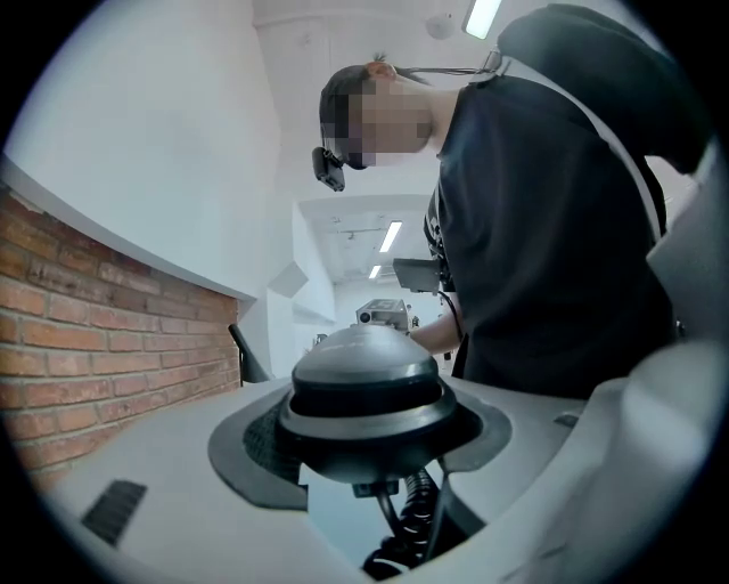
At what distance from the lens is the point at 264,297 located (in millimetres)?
851

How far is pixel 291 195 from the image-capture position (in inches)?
39.29

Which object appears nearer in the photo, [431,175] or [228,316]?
[228,316]

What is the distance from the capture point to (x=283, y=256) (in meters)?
0.903

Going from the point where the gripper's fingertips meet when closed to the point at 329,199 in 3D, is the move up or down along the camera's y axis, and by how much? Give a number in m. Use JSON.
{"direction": "up", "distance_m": 0.718}

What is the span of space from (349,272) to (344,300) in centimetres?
78.7

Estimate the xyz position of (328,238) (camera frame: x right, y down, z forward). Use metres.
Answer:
(-0.658, -0.993, 3.220)

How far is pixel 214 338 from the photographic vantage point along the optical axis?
2.006 feet

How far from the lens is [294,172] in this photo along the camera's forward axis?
45.97 inches

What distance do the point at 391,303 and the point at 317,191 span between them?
1.192m

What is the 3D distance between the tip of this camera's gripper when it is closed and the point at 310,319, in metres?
2.726

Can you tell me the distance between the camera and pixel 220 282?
1.811 feet

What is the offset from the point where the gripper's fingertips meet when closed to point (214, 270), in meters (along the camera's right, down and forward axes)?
(-0.558, -0.125, 0.410)

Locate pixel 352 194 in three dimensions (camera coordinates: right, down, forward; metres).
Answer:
(-0.073, -0.702, 1.161)

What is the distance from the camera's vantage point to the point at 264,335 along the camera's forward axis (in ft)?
2.662

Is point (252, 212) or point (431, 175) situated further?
point (431, 175)

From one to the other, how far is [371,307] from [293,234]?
2.782ft

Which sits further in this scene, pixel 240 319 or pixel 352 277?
pixel 352 277

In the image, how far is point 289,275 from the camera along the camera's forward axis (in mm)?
994

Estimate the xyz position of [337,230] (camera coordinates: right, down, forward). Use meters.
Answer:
(-0.458, -1.095, 3.059)

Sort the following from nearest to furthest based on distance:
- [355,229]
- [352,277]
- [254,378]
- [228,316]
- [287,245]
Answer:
1. [254,378]
2. [228,316]
3. [287,245]
4. [355,229]
5. [352,277]

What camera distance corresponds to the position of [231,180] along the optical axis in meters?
0.600

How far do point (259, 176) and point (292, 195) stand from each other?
25.6cm

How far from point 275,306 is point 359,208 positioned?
0.972 m

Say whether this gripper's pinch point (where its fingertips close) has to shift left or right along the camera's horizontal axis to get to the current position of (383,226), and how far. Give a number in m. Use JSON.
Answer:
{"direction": "right", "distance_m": 0.389}

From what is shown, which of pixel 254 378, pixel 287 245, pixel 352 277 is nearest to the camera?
pixel 254 378

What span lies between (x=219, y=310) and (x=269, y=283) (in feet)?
0.968
